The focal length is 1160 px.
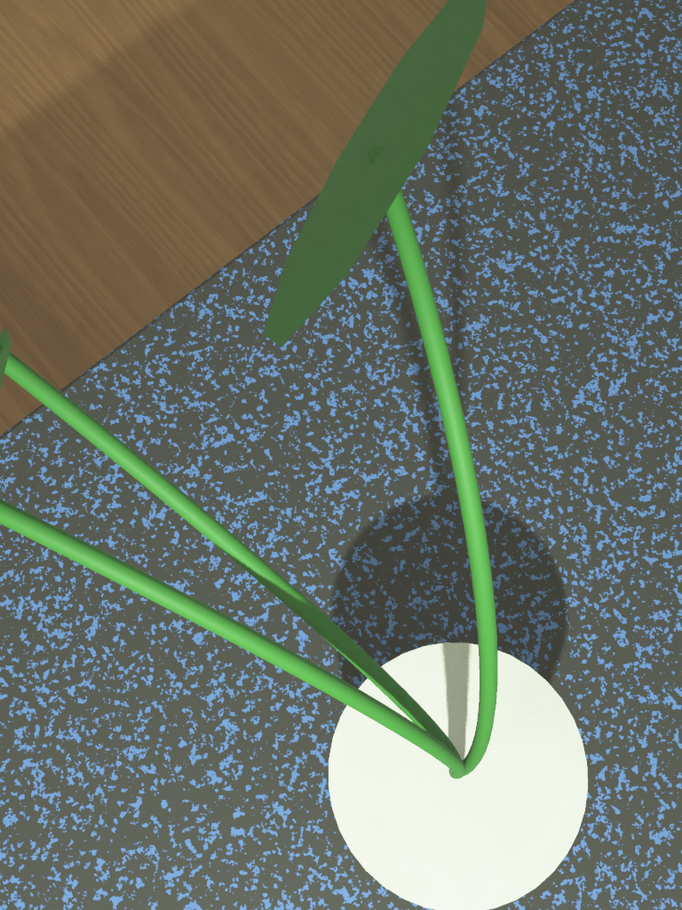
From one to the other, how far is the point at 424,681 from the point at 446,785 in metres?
0.033

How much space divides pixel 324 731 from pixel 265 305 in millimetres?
174

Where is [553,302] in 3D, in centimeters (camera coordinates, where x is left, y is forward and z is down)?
(-8.9, 48.3, -6.4)

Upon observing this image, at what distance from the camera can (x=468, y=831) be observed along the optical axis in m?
0.359

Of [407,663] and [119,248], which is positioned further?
[119,248]

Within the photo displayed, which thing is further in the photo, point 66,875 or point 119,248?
point 119,248

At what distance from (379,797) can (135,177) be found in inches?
35.83

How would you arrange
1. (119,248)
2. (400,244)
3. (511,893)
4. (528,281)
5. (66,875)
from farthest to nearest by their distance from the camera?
1. (119,248)
2. (528,281)
3. (66,875)
4. (511,893)
5. (400,244)

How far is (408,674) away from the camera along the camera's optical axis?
0.371m

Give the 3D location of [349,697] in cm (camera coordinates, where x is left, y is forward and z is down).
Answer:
(-0.2, 23.4, 4.9)

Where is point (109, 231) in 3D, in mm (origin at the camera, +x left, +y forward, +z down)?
(229, 1142, -221)

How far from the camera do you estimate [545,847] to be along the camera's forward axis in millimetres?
359

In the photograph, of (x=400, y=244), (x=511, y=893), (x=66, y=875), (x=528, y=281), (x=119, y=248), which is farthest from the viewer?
(x=119, y=248)

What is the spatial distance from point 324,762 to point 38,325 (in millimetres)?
777

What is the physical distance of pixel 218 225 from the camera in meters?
1.145

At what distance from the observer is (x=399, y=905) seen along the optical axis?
1.388 feet

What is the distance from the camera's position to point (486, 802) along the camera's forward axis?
0.362m

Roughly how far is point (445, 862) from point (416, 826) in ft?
0.046

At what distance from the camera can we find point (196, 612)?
0.700 feet

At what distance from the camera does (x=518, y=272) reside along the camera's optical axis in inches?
19.12

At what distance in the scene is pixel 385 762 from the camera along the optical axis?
0.364 m

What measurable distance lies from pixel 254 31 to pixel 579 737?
1.001m
